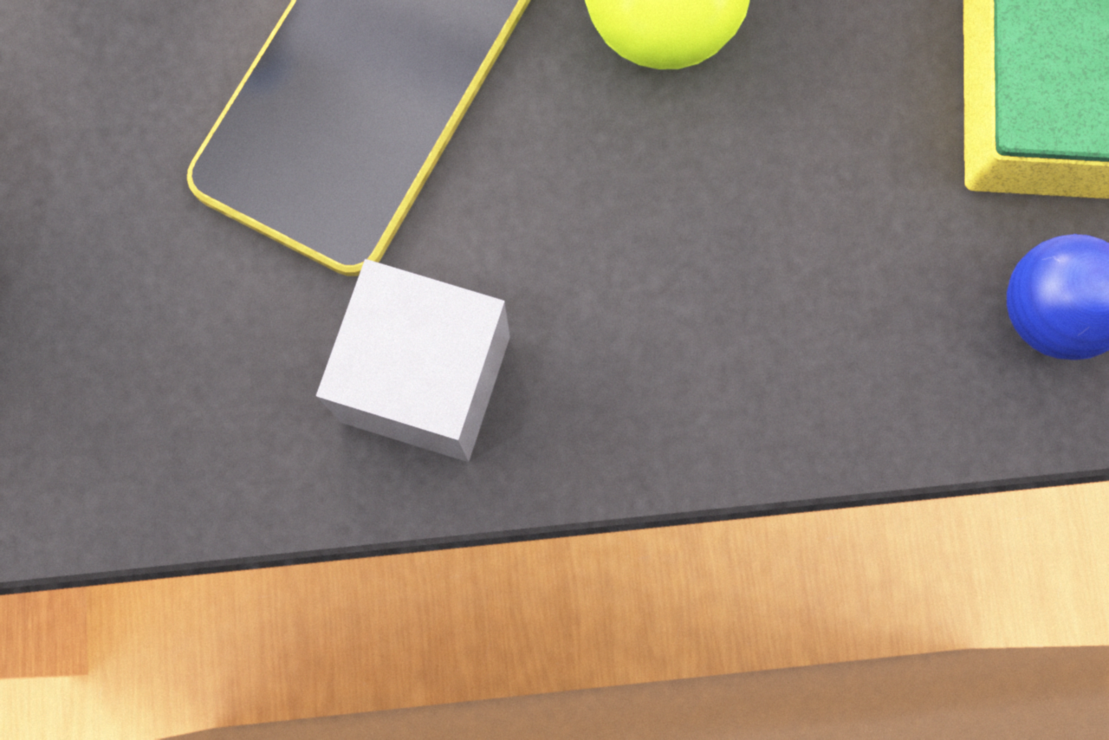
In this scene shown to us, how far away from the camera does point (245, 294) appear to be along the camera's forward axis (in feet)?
1.52

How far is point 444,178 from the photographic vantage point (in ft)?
1.55

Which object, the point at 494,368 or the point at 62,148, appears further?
the point at 62,148

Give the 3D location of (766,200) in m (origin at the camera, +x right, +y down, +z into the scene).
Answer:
(0.078, -0.062, 0.471)

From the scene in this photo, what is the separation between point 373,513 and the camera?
0.45 m

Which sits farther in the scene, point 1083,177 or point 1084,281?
point 1083,177

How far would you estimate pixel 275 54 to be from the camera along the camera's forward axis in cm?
47.5

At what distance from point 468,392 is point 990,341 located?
191 millimetres

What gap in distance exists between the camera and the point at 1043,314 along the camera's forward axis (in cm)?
42.6

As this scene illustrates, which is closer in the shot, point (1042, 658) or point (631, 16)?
point (631, 16)

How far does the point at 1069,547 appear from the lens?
4.476ft

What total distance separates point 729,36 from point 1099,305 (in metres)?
0.16

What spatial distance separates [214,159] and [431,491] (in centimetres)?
14.5

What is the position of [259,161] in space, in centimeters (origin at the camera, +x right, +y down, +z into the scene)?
(-10.7, -7.6, 46.6)

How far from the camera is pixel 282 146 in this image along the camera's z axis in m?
0.47

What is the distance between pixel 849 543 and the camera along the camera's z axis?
136.6 centimetres

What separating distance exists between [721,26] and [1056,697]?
0.28 metres
